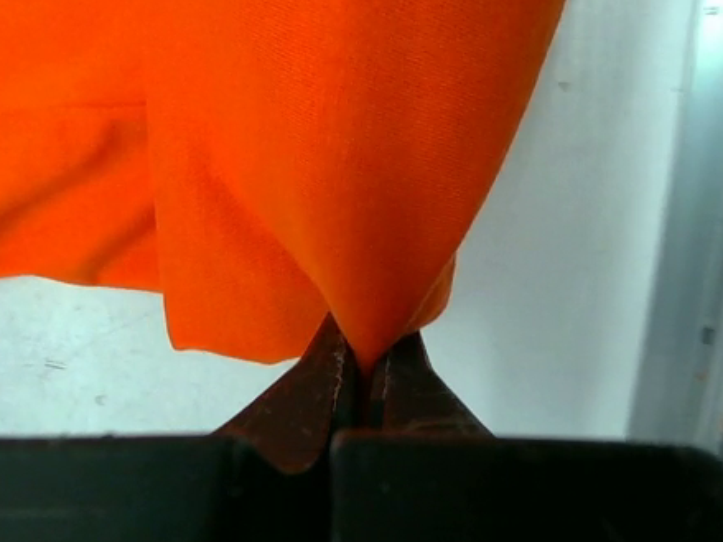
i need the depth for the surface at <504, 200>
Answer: 20.0 cm
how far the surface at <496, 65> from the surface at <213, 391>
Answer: 16.3 cm
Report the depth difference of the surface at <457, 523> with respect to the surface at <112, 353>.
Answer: -19.5 cm
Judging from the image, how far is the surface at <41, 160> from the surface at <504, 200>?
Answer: 13.5 cm
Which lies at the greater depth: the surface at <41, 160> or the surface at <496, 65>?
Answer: the surface at <41, 160>
